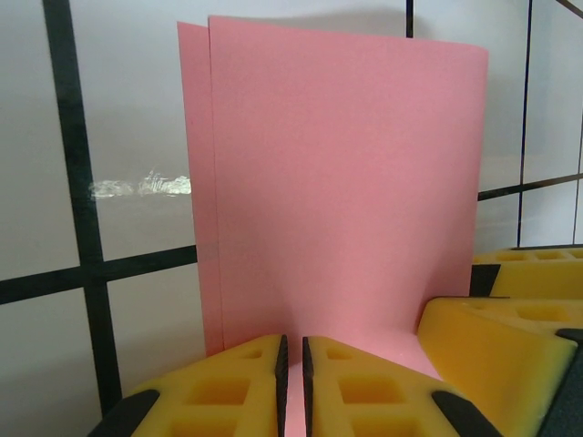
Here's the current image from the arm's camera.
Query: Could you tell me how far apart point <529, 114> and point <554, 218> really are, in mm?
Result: Approx. 78 millimetres.
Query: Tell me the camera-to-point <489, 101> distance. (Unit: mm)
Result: Approx. 157 millimetres.
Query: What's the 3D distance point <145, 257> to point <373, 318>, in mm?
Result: Approx. 69 millimetres.
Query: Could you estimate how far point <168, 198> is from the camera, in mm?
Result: Approx. 74 millimetres.
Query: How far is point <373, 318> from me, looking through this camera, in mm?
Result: Approx. 108 millimetres.
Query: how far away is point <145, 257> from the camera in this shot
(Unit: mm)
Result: Approx. 72 millimetres.
